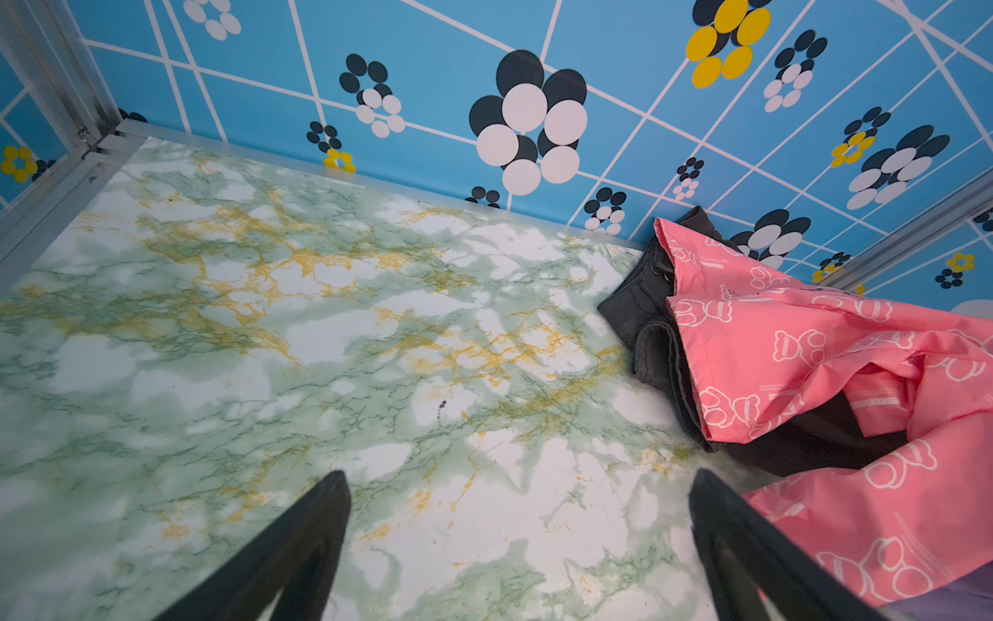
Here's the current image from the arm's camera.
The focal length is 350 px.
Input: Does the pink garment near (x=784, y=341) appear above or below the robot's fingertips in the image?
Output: above
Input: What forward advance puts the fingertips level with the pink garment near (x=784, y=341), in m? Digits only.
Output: 0.250
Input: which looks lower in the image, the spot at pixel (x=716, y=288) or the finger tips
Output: the finger tips
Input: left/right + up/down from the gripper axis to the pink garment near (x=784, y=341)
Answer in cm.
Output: right by 29.7, down by 12.9
